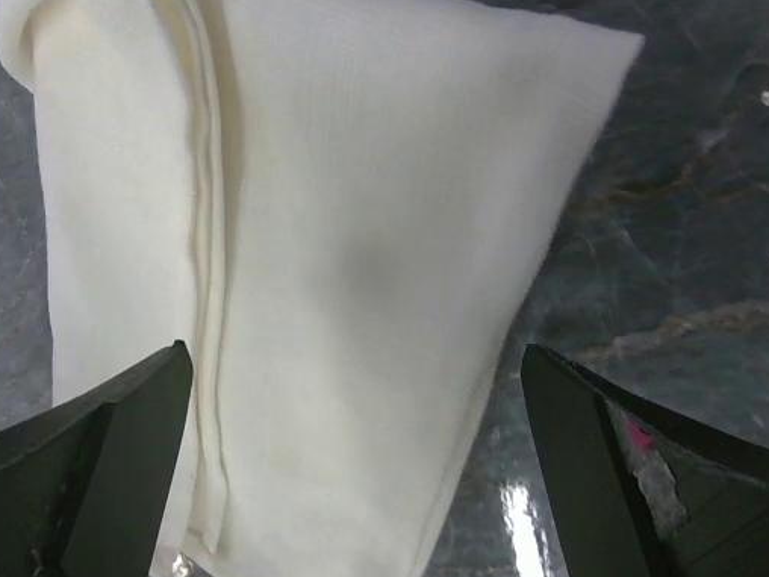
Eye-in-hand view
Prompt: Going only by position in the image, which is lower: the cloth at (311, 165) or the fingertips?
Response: The fingertips.

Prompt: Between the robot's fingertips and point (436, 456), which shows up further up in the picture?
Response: The robot's fingertips.

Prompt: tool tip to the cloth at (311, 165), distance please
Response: 0.055 m.

